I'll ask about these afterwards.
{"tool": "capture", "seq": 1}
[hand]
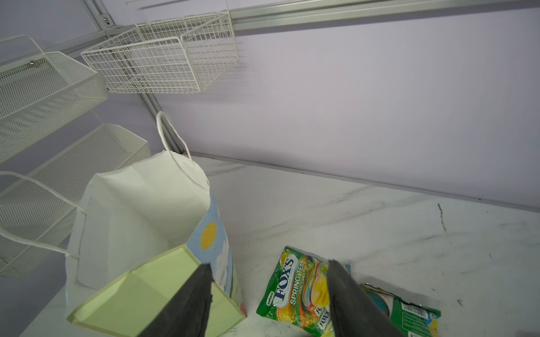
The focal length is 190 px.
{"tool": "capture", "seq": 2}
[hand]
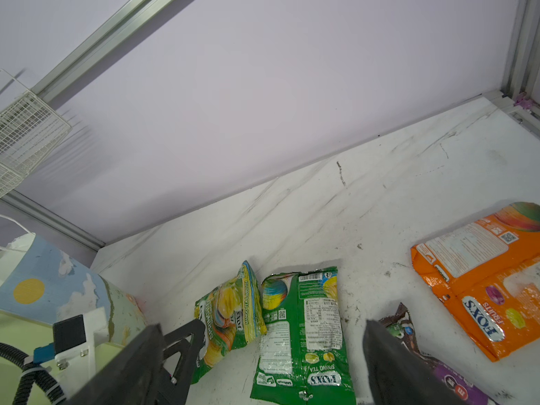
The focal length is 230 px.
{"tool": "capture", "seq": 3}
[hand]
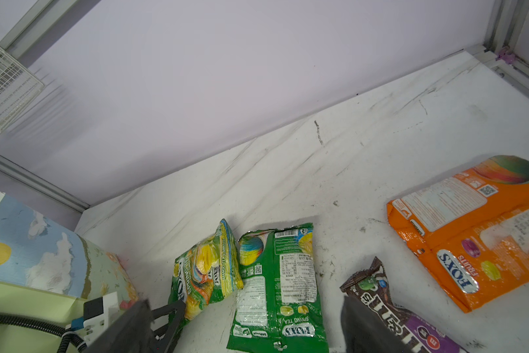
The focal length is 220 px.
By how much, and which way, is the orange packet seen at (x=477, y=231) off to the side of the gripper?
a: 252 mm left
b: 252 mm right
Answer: b
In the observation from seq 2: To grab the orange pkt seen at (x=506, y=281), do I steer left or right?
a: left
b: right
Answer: b
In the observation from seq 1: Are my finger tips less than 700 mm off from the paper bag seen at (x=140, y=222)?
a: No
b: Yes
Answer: b
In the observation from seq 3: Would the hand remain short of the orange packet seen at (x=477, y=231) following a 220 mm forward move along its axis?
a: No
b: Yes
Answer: a
